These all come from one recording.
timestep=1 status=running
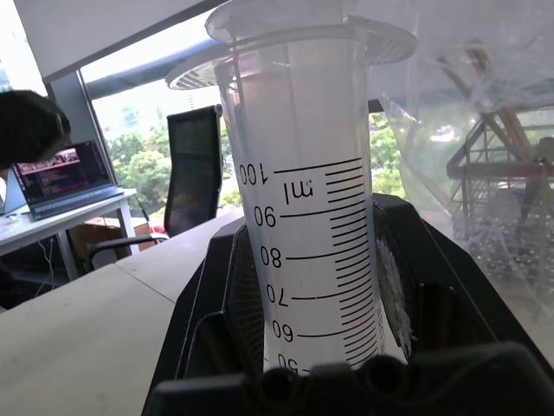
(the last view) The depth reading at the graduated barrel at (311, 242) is 0.08 m.
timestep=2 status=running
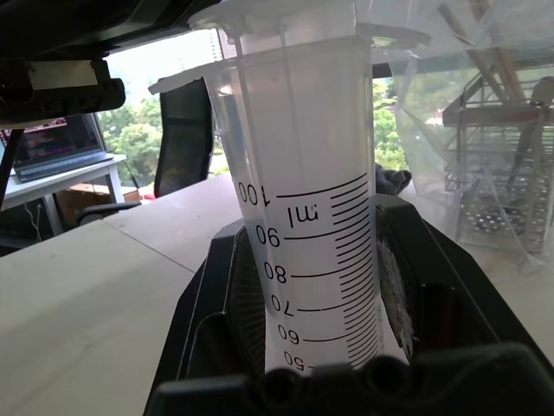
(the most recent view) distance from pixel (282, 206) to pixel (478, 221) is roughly 0.27 m
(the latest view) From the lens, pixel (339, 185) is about 0.08 m away.
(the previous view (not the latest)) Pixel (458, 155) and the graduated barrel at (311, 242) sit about 0.23 m from each other.
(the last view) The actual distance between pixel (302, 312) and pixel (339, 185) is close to 0.03 m.
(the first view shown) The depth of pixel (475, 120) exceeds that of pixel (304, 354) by 0.16 m.
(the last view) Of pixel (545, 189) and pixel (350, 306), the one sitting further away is pixel (545, 189).
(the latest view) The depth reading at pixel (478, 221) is 0.28 m.
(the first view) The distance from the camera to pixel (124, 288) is 0.48 m.
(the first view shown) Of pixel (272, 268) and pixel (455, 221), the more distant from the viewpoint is pixel (455, 221).
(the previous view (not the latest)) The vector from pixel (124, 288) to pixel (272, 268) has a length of 0.46 m.
